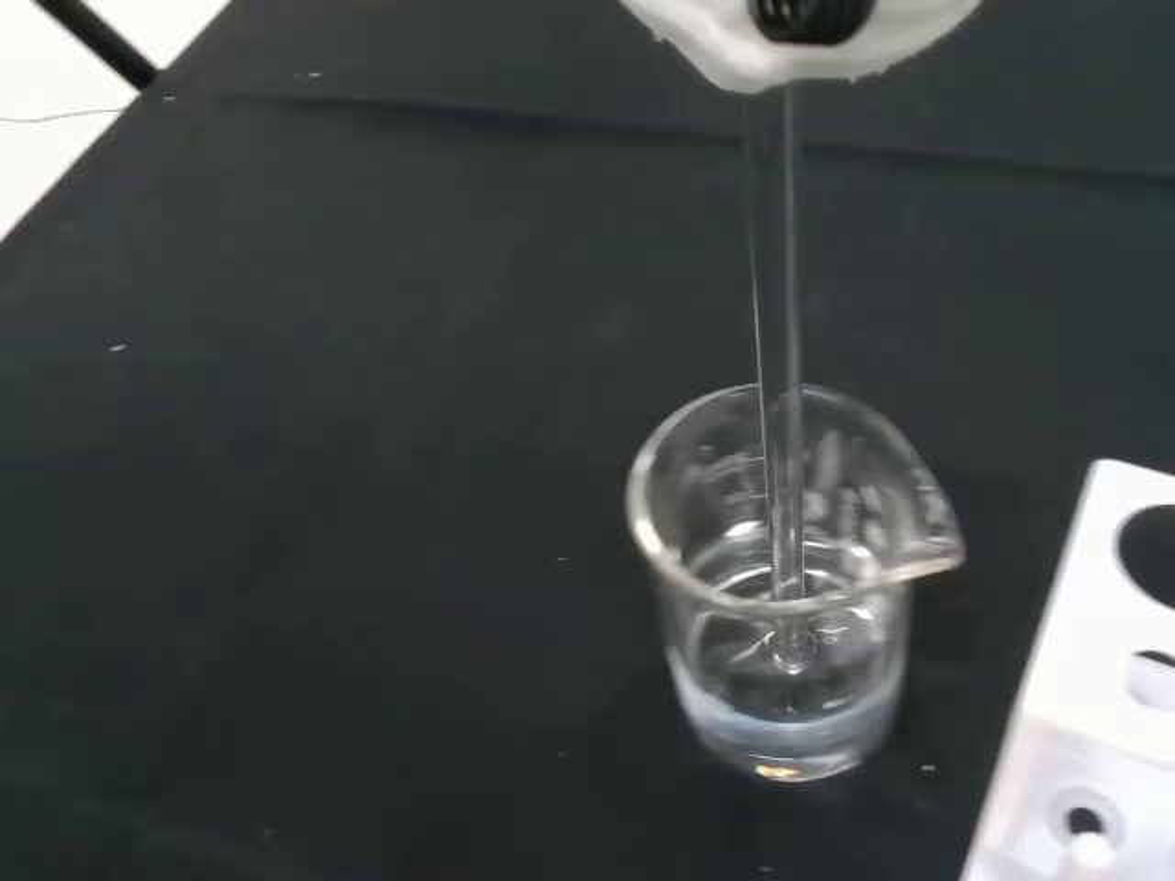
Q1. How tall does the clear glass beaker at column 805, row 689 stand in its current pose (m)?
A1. 0.100 m

